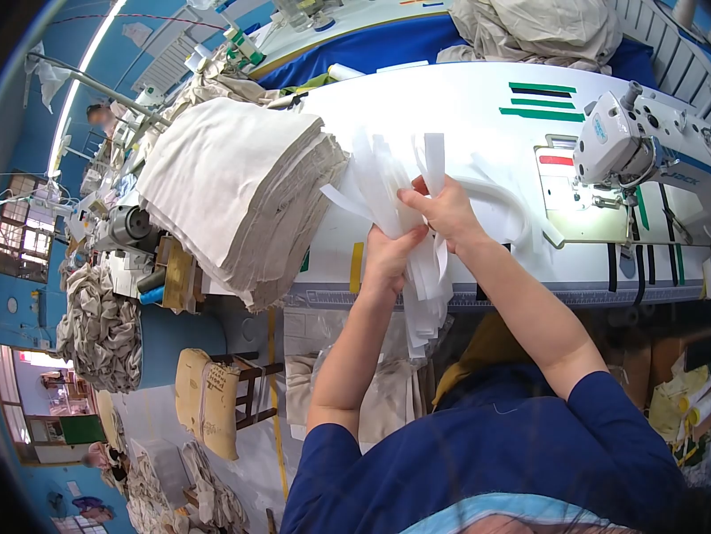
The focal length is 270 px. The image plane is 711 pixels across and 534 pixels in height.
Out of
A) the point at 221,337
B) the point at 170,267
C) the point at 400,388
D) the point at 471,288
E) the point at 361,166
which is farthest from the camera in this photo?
the point at 221,337

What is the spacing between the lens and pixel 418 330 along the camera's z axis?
0.39 metres

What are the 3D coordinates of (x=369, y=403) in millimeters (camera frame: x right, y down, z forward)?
(32, 370, 679)

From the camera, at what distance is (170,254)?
0.56 metres

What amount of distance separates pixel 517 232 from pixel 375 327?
26.0 centimetres

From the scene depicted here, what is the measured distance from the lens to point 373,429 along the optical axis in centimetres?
66.7

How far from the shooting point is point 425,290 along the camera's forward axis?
359mm

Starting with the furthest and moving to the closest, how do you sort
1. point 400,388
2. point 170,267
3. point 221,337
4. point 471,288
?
point 221,337 > point 400,388 > point 170,267 > point 471,288

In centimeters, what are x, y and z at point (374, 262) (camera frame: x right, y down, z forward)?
(2.4, -0.5, 35.6)

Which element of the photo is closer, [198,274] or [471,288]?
[471,288]

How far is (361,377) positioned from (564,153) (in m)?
0.51

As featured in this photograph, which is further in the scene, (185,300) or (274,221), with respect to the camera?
(185,300)

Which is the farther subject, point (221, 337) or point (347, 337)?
point (221, 337)

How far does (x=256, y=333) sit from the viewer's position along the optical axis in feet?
4.51

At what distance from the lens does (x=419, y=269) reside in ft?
1.19

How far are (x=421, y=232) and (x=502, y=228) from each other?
0.14 metres

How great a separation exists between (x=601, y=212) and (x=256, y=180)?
54.0 cm

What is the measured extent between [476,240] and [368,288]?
148 mm

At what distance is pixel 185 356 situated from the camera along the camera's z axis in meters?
0.89

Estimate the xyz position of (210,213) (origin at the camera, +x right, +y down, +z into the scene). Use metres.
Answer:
(-0.220, -0.080, 0.365)

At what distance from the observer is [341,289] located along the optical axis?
46.7 cm

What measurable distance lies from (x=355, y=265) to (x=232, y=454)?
3.171 feet

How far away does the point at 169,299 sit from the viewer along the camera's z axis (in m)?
0.56
